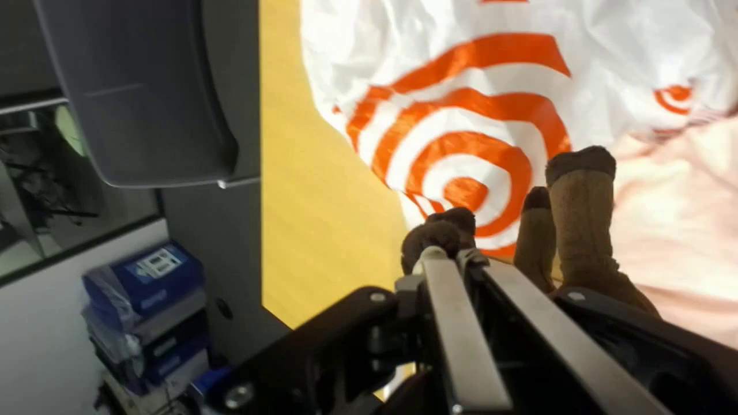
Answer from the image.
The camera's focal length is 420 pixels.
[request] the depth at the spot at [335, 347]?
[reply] I'd say 3.8 inches.
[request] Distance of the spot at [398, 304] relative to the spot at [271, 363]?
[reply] 1.6 inches
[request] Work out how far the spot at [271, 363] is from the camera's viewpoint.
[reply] It's 3.6 inches away.
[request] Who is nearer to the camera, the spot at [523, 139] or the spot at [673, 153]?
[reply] The spot at [673, 153], it seems.
